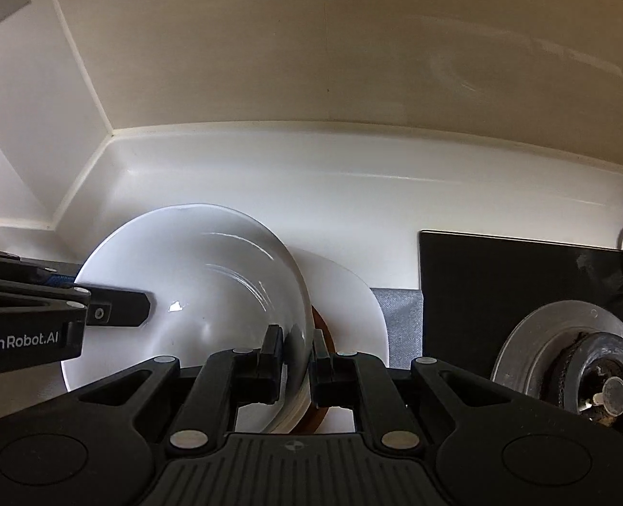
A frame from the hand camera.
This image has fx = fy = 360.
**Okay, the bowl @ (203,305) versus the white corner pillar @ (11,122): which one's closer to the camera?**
The bowl.

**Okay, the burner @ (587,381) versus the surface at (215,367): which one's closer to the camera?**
The surface at (215,367).

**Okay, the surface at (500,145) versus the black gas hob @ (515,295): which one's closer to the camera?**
The black gas hob @ (515,295).

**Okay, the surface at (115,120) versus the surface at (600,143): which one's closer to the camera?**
The surface at (600,143).

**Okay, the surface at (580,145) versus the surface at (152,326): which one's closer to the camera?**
The surface at (152,326).

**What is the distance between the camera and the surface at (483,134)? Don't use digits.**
Twelve inches.

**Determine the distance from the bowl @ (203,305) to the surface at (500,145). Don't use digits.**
Twelve inches.

